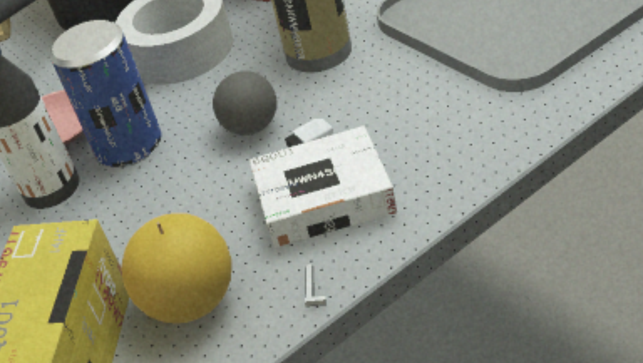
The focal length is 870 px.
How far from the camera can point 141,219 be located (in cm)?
71.9

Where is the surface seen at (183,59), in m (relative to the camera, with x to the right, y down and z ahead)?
(-0.134, -0.120, 0.837)

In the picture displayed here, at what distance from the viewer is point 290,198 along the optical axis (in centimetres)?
66.6

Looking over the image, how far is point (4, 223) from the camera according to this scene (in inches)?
29.35

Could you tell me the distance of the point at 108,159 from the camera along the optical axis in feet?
2.506

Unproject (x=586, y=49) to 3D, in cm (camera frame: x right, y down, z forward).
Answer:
(22.0, -11.2, 76.7)

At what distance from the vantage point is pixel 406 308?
4.548 feet

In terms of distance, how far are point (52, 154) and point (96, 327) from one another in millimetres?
197

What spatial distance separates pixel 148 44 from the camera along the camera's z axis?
82.6 cm

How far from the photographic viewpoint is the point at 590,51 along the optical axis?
771 millimetres

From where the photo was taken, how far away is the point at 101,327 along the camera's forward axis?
60.0 cm

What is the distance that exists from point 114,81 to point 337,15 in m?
0.216
